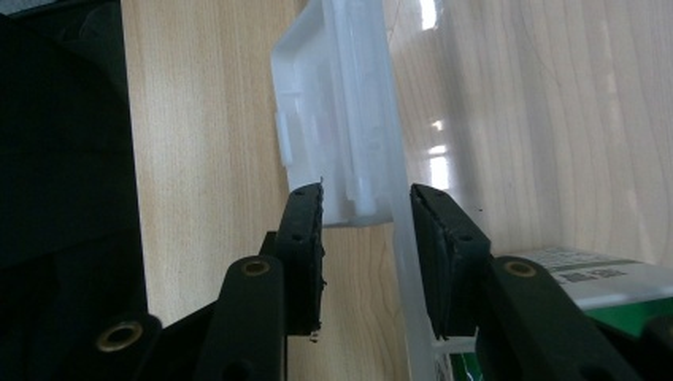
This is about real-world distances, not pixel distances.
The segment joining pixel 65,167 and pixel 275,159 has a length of 13.6 centimeters.
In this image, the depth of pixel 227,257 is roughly 17.6 centimeters.
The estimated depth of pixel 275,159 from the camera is 17.8 centimeters.
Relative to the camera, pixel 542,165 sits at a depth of 17.0 centimeters.
